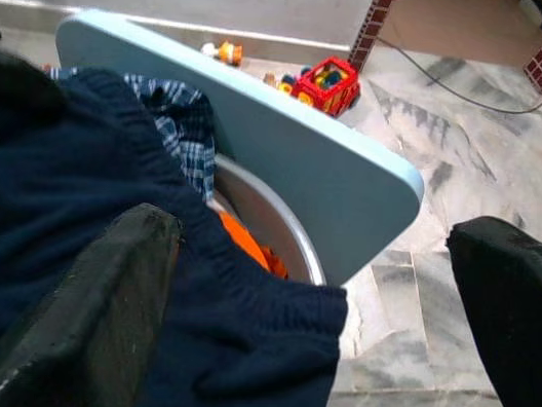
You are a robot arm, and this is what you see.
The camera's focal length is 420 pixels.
The range from the camera to the white basin @ (269, 224) is 346 mm.
The camera's distance to point (411, 401) is greater than its distance to point (120, 250) by 771 mm.
For point (216, 332) versus point (537, 73), closer to the camera is point (216, 332).
Seen from the camera, of point (146, 245) and point (322, 42) the further one is point (322, 42).
Measured from the camera, point (541, 304) is 66 mm away.
